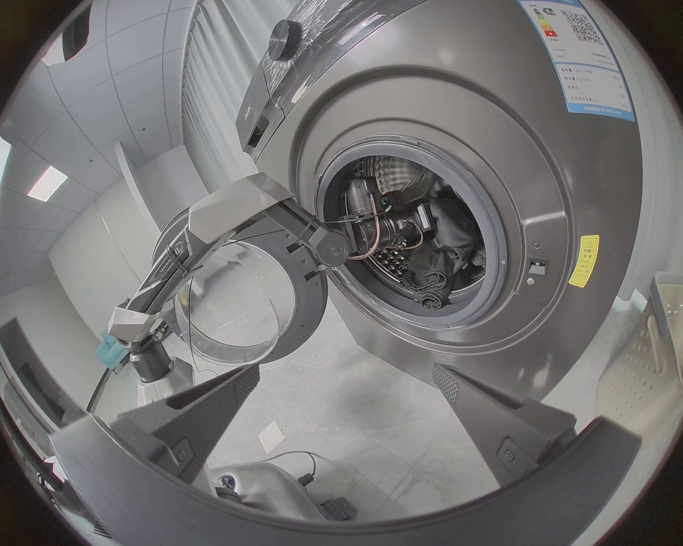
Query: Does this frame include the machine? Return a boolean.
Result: true
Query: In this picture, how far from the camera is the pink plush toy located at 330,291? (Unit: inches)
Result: no pink plush toy in view
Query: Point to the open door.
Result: 241,298
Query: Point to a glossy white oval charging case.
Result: no glossy white oval charging case in view
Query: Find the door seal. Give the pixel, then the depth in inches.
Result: 491,265, 6.5 in
